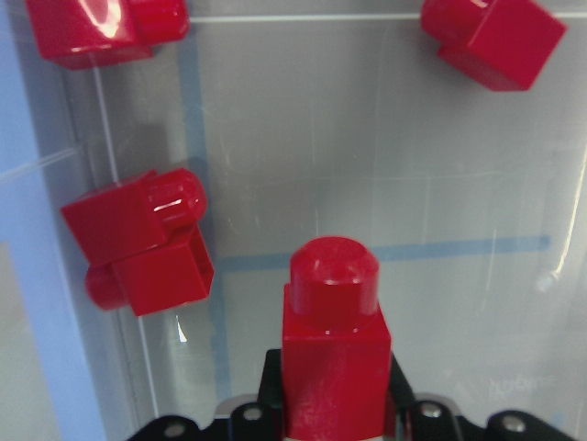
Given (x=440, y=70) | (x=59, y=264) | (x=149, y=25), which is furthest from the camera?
(x=440, y=70)

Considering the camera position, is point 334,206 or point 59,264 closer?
point 59,264

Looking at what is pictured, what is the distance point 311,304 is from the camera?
12.4 cm

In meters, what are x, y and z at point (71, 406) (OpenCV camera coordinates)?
(-0.112, 0.091, 0.210)

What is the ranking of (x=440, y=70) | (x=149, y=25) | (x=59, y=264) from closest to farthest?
(x=149, y=25), (x=59, y=264), (x=440, y=70)

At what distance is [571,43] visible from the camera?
0.730ft

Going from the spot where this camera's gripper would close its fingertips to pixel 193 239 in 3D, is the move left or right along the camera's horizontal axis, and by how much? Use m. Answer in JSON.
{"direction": "left", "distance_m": 0.064}

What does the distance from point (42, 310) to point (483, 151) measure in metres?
0.235

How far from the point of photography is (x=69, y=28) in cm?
16.3

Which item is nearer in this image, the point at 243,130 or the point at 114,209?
the point at 114,209

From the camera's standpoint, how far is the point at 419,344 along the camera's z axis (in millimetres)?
274

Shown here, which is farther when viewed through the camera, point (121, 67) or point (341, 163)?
point (341, 163)

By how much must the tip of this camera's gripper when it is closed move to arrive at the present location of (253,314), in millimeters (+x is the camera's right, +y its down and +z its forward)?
(-38, -2, 94)

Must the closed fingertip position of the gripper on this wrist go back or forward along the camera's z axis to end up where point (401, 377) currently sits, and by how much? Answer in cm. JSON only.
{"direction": "back", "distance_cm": 3.0}

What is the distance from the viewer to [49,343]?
19.2 centimetres

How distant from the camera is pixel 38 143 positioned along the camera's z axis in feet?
0.608

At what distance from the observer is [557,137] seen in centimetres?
23.8

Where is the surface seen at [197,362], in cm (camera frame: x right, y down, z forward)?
(-6.0, 8.6, 26.1)

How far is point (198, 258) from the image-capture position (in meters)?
0.214

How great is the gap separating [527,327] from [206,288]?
21.2 cm

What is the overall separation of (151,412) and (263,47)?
227 mm

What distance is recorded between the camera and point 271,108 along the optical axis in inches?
8.56

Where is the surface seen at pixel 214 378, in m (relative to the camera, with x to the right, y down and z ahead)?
(-0.051, 0.098, 0.266)

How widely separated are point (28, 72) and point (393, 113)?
171 millimetres

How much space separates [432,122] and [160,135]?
0.143 metres

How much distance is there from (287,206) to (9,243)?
0.129 metres

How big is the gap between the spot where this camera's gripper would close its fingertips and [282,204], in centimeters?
10.2
